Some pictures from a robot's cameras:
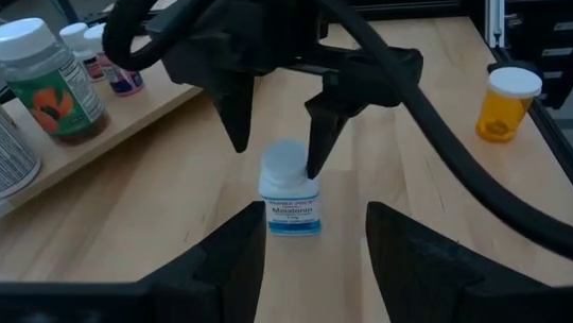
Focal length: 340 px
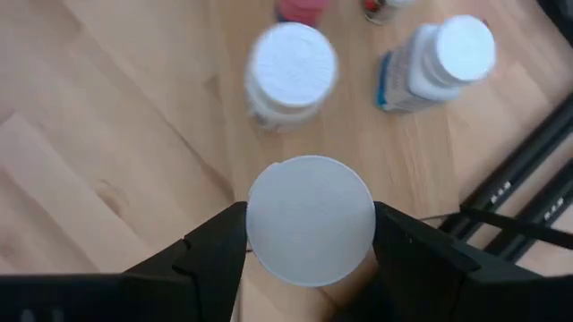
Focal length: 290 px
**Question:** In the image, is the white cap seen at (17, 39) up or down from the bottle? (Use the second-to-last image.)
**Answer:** up

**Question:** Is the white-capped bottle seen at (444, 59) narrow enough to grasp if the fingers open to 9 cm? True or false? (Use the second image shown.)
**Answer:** true

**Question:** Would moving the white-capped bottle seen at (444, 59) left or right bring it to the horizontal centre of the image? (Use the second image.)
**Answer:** left

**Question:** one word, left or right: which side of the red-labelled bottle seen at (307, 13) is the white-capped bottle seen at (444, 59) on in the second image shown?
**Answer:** right

